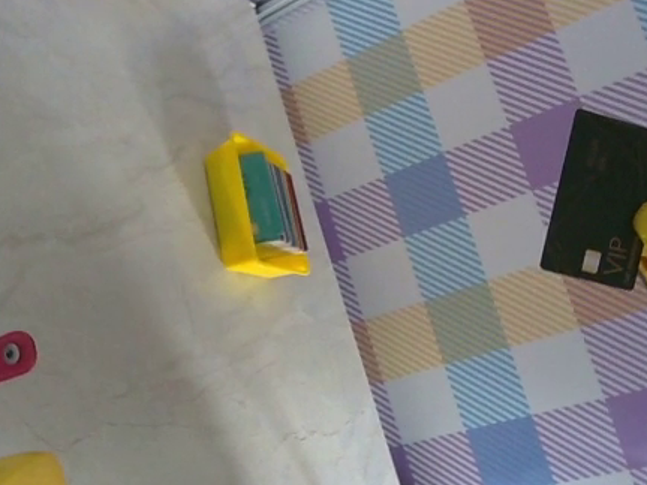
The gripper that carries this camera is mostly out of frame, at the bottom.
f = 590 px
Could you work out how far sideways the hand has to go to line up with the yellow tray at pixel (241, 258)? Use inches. Left: 3.9in
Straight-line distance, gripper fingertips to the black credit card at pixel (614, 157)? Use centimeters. 26.3cm
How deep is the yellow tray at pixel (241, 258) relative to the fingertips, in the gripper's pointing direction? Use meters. 0.399m
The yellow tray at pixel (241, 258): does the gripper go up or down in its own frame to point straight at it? Down
